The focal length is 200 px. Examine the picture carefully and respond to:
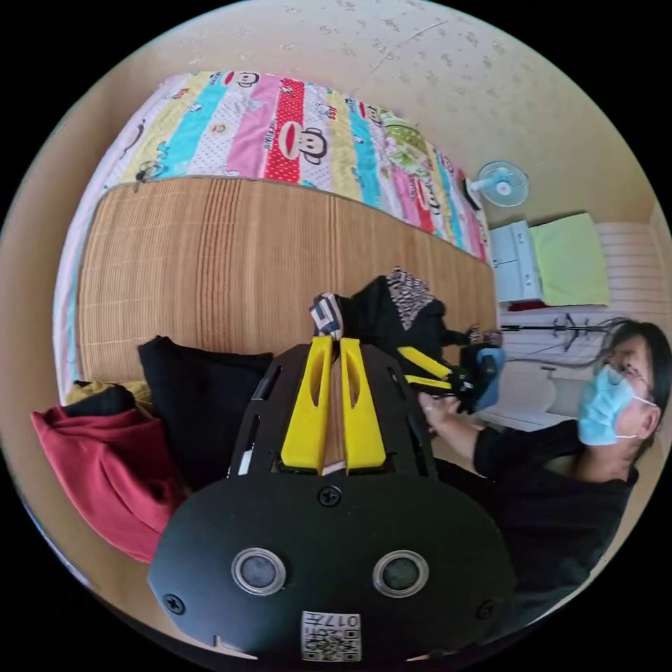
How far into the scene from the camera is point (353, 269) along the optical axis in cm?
57.8

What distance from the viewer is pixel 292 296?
1.613ft

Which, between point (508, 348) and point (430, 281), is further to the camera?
point (508, 348)

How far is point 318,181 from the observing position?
506 mm

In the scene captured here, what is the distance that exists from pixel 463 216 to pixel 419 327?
0.948 metres

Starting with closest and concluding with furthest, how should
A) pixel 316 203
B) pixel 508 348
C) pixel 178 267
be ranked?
pixel 178 267 < pixel 316 203 < pixel 508 348

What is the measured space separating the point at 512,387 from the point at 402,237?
260.8 cm

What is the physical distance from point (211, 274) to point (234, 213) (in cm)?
17.3

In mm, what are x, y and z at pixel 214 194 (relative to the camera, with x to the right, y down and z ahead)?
(-328, -387, 369)

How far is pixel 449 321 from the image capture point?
2.809 feet

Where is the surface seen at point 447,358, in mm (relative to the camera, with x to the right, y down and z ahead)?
(521, 77, 858)

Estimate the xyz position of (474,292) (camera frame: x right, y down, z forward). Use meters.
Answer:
(0.802, -0.294, 0.984)

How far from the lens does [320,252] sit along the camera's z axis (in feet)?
1.725

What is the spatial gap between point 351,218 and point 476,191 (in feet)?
4.419

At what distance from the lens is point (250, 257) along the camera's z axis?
433mm

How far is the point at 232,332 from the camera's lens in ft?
1.392

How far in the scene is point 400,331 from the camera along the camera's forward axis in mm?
674

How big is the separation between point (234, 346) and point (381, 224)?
62.8 cm

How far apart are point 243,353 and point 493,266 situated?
5.561ft

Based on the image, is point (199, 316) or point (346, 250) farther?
point (346, 250)

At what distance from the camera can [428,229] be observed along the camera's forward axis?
0.781 m

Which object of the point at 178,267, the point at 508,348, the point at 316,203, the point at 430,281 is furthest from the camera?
the point at 508,348

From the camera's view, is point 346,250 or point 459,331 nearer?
point 346,250
